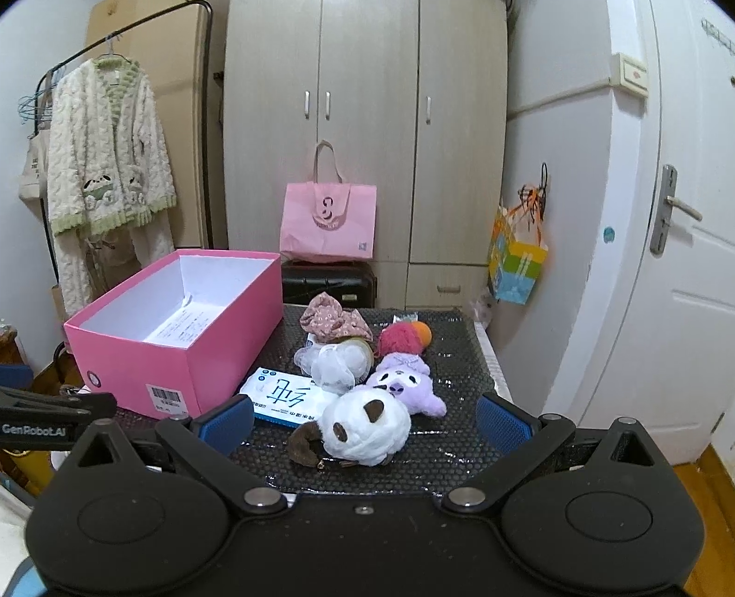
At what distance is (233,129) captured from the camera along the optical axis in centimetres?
109.6

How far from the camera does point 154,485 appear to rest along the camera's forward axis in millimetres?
49

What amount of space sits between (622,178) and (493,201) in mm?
681

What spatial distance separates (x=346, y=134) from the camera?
1.13 m

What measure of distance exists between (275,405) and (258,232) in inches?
40.08

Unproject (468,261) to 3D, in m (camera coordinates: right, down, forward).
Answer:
(0.401, -0.150, 1.349)

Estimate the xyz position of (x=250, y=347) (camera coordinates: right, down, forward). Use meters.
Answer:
(-0.161, 0.065, 0.455)

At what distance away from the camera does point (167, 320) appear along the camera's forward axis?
21.14 inches

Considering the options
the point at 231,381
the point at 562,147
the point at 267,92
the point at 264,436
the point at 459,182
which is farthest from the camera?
the point at 459,182

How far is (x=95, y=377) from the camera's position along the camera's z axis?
0.32 m

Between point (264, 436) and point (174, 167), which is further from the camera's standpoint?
point (174, 167)

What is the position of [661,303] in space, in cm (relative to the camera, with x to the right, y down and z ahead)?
(75.9, -0.4, 65.8)

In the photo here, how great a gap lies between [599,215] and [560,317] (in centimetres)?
28.7

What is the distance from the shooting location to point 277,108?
1077 mm

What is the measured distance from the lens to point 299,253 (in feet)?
3.76

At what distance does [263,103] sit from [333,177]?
15.18 inches

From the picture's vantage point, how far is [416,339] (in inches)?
17.88

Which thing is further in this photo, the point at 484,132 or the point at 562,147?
the point at 484,132

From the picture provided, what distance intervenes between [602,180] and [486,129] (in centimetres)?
63.8

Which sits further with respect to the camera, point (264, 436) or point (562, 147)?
point (562, 147)

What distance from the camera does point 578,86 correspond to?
2.100ft

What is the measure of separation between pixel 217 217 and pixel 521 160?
4.104ft

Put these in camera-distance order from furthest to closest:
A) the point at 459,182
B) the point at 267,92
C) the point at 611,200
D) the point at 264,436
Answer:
the point at 459,182, the point at 267,92, the point at 611,200, the point at 264,436
